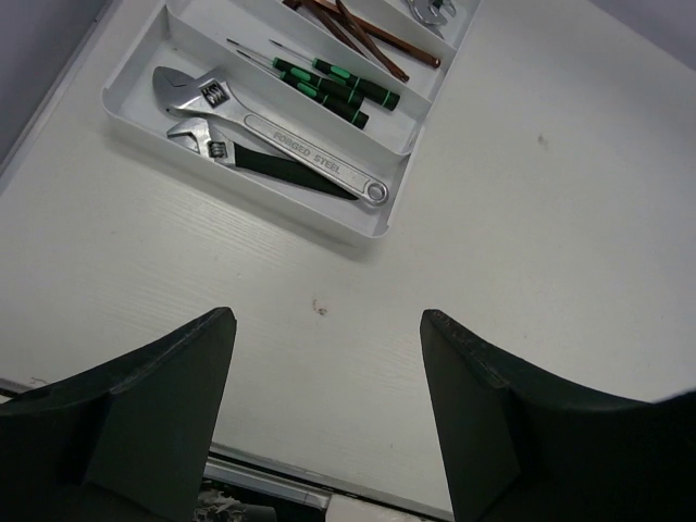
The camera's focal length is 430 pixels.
From the camera, how far is the adjustable wrenches near (x=270, y=138)?
approximately 40.5 cm
Is it more than 90 cm from the camera to point (x=255, y=166)? Write 1 for yes and 0 for no.
0
does point (x=126, y=454) sit further than 4.8 cm away from the lens
Write 1 for yes and 0 for no.
1
Depth order question: does point (x=211, y=317) come after point (x=433, y=127) going away from the camera? Write 1 for yes and 0 for no.
0
